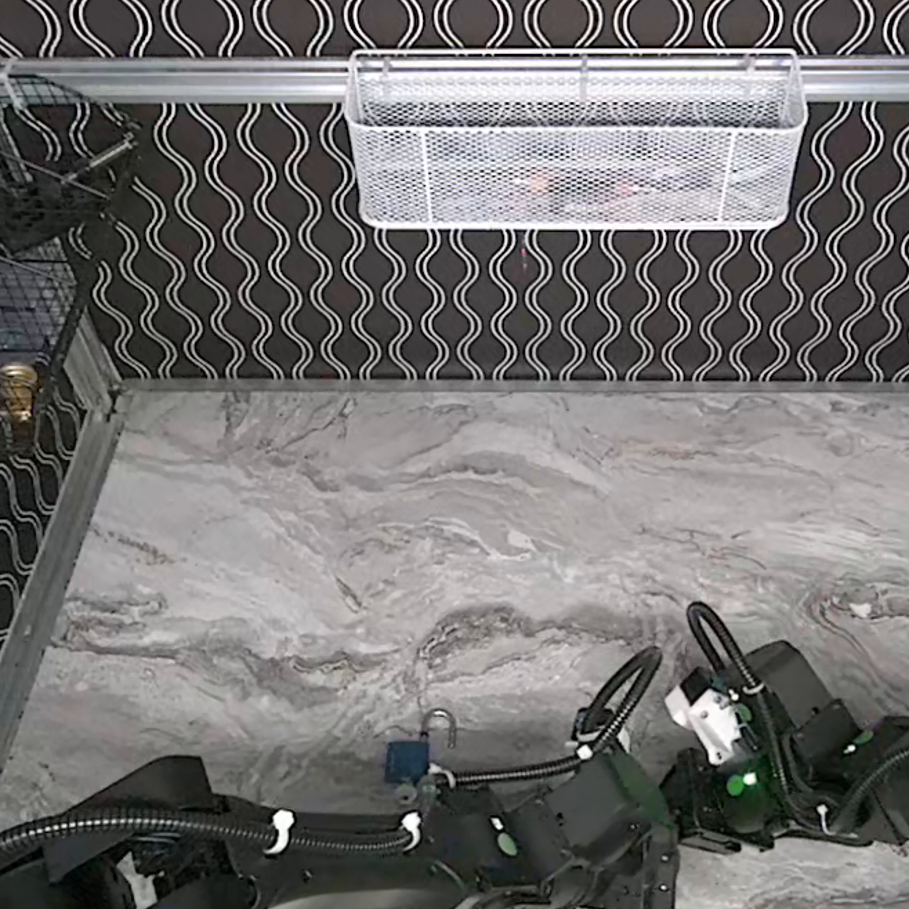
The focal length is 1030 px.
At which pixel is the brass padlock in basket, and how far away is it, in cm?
(18, 379), 82.6 cm
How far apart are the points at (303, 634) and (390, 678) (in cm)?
10.2
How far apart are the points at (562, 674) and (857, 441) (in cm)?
44.9
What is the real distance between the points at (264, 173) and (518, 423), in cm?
38.1
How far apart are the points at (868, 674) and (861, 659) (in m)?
0.016
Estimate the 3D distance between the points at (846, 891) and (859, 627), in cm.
26.3
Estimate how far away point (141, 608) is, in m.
1.035
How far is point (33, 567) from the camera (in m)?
1.115
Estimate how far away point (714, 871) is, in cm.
87.0
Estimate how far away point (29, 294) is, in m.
0.923
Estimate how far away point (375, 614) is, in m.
1.033
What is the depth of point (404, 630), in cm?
101.6
